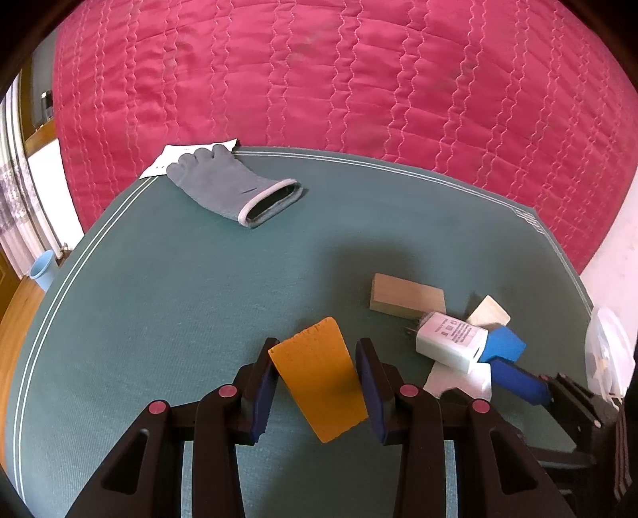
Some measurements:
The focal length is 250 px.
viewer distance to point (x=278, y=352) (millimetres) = 91
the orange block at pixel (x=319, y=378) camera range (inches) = 4
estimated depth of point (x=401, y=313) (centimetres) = 17
